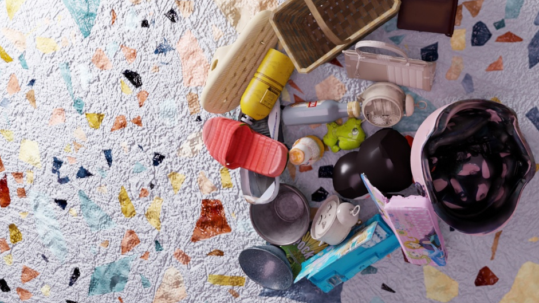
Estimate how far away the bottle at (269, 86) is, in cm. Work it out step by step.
Opposite edges: (283, 53), (245, 122)
True span across the view: about 17.0 cm
Span in pixels = sqrt((283 - 245)^2 + (122 - 53)^2) = 79 px
Focal length: about 530 px
Distance = focal length * true span / span in pixels = 530 * 17.0 / 79 = 114.1 cm
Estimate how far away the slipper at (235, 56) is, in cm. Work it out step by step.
Opposite edges: (269, 10), (207, 111)
True span across the view: about 26.3 cm
Span in pixels = sqrt((269 - 207)^2 + (111 - 10)^2) = 119 px
Distance = focal length * true span / span in pixels = 530 * 26.3 / 119 = 117.1 cm
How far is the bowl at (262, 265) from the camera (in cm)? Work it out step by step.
Opposite edges: (240, 266), (290, 266)
True span across the view: about 11.5 cm
Span in pixels = 290 - 240 = 50 px
Distance = focal length * true span / span in pixels = 530 * 11.5 / 50 = 121.9 cm
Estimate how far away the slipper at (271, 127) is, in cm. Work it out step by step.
Opposite edges: (275, 103), (272, 201)
True span across the view: about 21.8 cm
Span in pixels = sqrt((275 - 272)^2 + (201 - 103)^2) = 98 px
Distance = focal length * true span / span in pixels = 530 * 21.8 / 98 = 117.9 cm
